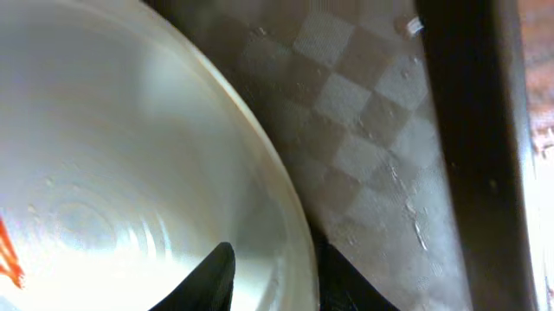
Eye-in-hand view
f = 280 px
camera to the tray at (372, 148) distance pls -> 8.4 cm
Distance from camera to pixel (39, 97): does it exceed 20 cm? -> no
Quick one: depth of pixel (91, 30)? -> 8.5 cm
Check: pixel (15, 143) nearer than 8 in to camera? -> yes
